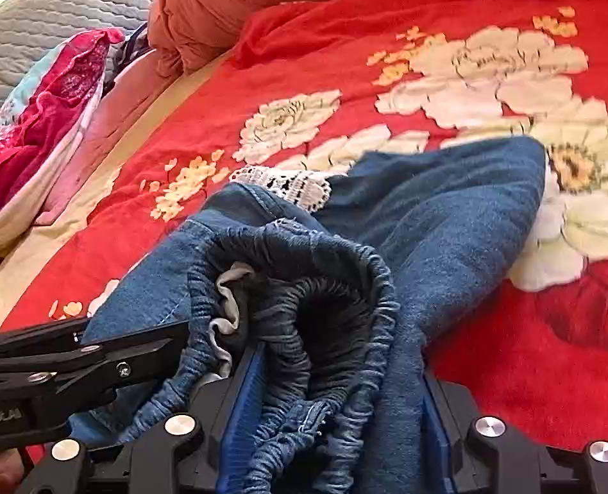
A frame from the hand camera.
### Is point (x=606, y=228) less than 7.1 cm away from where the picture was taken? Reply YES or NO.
NO

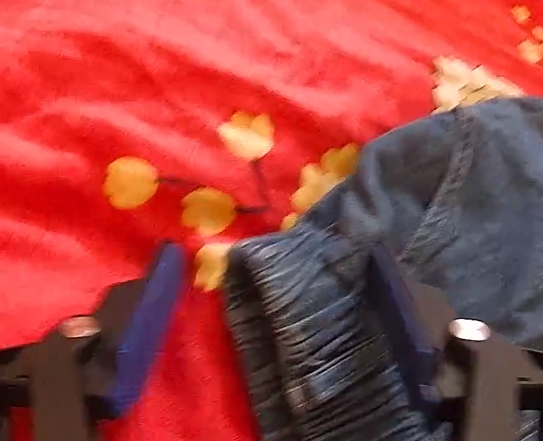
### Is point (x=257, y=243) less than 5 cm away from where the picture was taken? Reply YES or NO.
NO

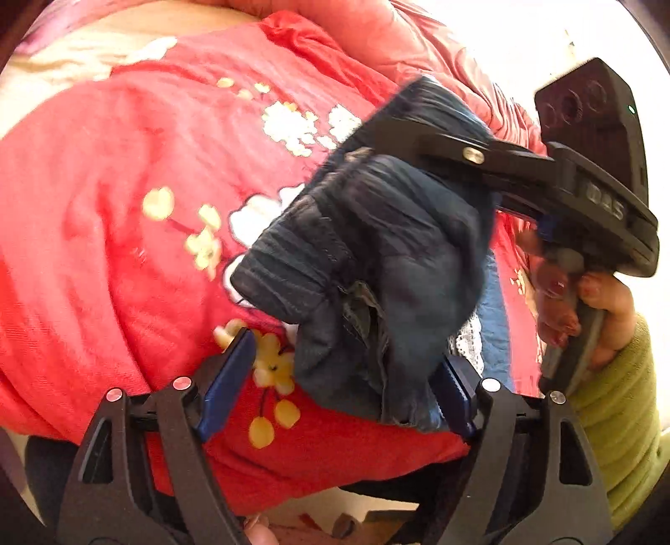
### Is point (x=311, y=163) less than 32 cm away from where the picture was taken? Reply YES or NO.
YES

